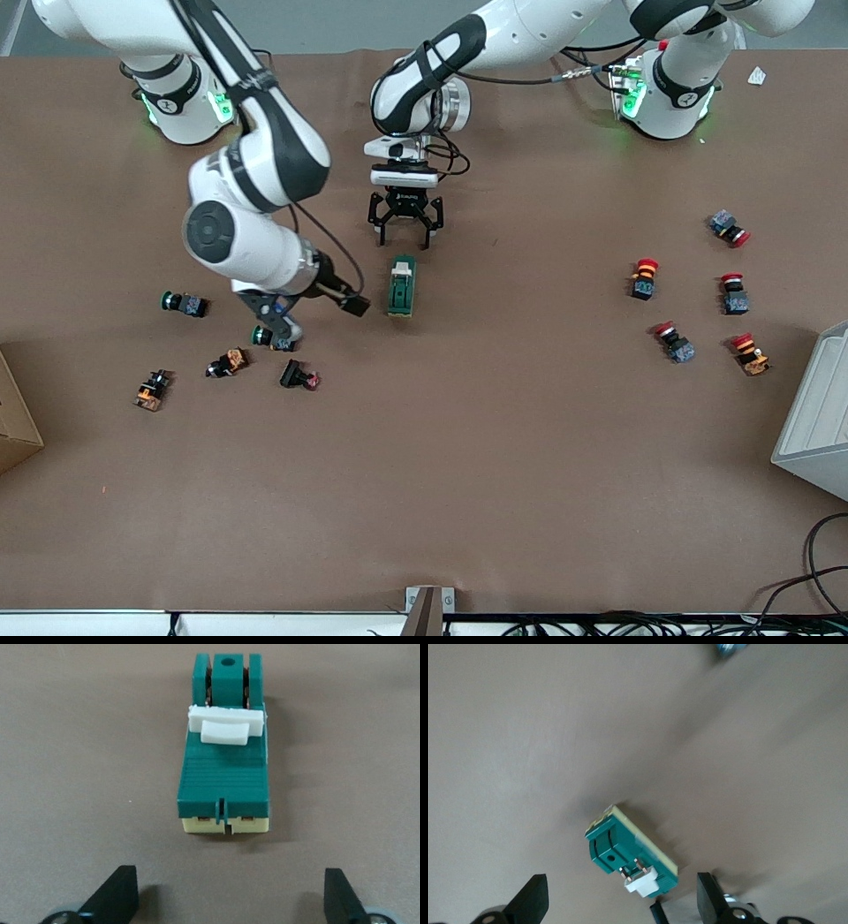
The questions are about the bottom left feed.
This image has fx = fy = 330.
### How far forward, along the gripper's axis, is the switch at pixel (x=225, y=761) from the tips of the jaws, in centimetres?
0.7

